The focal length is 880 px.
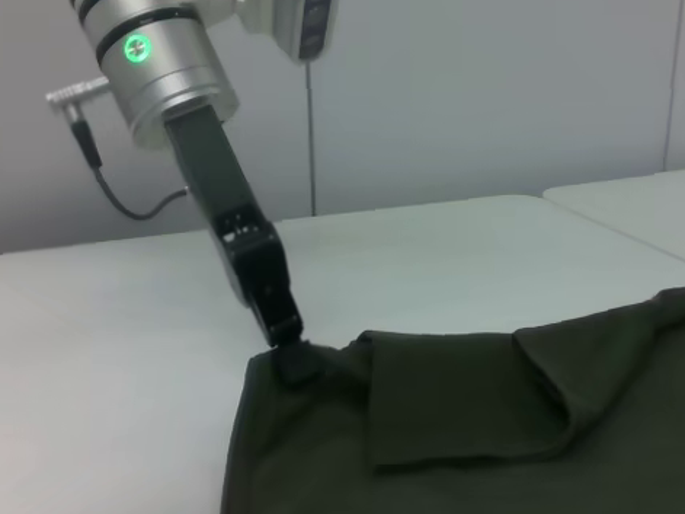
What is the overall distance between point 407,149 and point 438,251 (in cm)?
17.7

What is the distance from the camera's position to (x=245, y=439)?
418mm

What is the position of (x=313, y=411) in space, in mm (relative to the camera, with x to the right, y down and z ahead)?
(-15, 78, 446)

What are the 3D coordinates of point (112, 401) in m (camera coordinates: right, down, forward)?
(-0.123, 0.077, 0.481)

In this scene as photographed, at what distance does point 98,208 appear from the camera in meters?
0.784

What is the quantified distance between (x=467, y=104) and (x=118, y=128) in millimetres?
329

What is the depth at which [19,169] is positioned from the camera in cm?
75.4

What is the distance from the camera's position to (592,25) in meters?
0.869

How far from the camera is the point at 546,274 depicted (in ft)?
2.130

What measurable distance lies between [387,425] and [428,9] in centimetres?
49.9

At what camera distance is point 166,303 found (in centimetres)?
61.4

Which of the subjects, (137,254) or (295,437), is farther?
(137,254)

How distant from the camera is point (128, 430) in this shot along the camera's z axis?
1.480 feet

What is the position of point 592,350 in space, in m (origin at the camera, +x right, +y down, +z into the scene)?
(0.142, 0.053, 0.495)

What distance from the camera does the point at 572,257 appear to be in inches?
27.09

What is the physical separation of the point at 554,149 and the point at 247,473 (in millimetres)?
608

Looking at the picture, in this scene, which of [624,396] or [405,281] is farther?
[405,281]

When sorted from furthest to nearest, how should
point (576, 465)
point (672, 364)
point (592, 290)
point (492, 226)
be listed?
point (492, 226), point (592, 290), point (672, 364), point (576, 465)

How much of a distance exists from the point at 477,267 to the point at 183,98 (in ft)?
1.027

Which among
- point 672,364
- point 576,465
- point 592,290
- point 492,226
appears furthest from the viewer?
point 492,226

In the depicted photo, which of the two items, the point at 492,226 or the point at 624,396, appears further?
the point at 492,226

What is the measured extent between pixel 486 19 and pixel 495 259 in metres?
0.273

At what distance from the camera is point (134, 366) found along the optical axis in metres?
0.521
